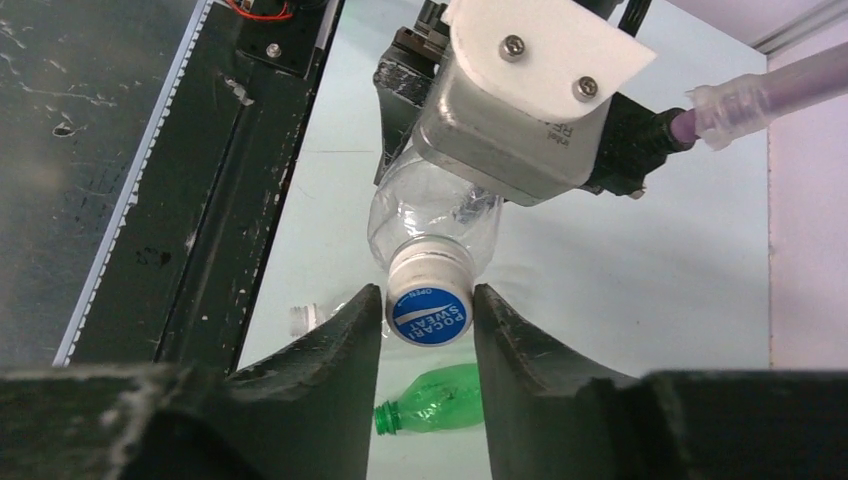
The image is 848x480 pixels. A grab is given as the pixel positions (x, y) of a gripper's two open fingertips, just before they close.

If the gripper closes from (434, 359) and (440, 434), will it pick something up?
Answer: Yes

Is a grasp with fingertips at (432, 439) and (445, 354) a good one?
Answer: Yes

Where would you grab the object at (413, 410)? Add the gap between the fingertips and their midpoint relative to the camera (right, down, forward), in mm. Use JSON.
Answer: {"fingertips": [[419, 354], [435, 444]], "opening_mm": 88, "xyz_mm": [0, 156, 423]}

